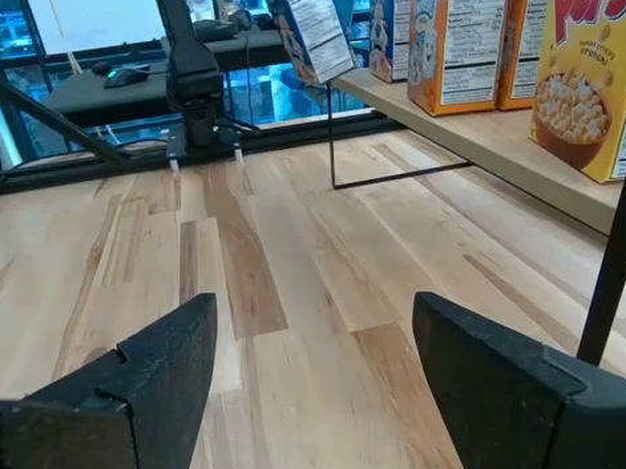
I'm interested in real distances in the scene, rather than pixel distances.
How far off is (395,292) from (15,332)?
334 mm

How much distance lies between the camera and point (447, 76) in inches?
11.31

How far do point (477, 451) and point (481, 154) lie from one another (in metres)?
0.203

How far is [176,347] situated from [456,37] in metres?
0.272

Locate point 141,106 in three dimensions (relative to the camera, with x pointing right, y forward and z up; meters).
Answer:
(-0.410, 0.995, 0.305)

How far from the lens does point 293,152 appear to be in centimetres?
73.1

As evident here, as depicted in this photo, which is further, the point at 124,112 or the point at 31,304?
the point at 124,112

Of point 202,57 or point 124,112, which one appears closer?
point 202,57

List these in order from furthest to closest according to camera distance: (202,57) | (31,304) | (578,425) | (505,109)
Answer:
(202,57)
(31,304)
(505,109)
(578,425)

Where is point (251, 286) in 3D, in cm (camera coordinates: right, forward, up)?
(-5.7, 39.7, -4.8)

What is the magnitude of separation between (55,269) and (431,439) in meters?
0.404

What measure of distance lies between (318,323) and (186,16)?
53.5 cm

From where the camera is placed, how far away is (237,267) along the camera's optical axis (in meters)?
0.425

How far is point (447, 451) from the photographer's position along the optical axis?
247 mm

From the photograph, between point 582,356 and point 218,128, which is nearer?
point 582,356

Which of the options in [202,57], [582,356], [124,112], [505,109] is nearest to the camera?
[582,356]

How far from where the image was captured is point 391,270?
0.408 m

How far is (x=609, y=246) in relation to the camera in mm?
177

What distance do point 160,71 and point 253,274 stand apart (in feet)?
3.373

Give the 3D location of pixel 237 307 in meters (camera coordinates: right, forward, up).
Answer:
(-0.066, 0.370, -0.063)

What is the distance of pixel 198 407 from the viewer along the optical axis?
0.289ft

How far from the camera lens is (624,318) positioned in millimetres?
336

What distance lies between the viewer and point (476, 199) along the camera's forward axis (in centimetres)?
52.6
